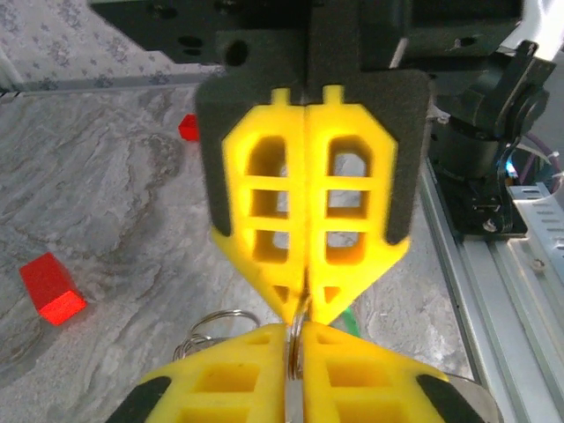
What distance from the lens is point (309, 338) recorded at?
7.9 centimetres

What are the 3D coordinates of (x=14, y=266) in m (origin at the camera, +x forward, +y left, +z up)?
(0.356, 0.283, -0.057)

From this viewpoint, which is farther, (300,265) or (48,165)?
(48,165)

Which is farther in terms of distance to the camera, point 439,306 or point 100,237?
point 100,237

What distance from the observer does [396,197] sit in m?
0.080

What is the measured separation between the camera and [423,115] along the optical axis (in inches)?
2.84

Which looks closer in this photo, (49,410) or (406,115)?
(406,115)

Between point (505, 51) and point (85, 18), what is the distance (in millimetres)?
652

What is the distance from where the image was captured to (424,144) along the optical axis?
74 mm

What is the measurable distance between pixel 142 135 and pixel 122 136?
2.9cm

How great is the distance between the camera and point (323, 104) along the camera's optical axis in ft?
0.245

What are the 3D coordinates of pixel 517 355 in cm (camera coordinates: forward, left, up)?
(26.7, -18.1, -11.2)

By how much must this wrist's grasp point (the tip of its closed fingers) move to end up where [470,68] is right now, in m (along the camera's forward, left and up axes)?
(0.013, -0.055, 0.079)

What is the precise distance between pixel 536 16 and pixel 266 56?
0.286 metres

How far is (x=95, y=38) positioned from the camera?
2.034 feet

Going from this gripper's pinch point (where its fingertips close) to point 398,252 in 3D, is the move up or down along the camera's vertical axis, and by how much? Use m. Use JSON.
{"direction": "up", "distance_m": 0.025}

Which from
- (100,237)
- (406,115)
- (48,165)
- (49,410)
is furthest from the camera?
(48,165)

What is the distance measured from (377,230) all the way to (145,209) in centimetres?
36.4

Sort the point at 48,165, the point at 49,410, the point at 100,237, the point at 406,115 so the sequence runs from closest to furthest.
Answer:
the point at 406,115 < the point at 49,410 < the point at 100,237 < the point at 48,165

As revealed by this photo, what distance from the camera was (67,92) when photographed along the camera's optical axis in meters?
0.605

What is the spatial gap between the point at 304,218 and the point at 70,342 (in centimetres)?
30.8

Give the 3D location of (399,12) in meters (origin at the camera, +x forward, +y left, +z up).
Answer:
(0.067, -0.022, 0.039)

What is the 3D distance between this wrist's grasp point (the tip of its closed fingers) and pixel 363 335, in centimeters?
21.2

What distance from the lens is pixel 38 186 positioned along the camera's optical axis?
1.440 feet

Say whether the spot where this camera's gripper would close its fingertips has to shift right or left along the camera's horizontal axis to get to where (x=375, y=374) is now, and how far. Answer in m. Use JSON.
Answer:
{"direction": "right", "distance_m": 0.016}

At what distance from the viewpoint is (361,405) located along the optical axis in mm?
59

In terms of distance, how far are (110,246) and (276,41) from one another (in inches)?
13.83
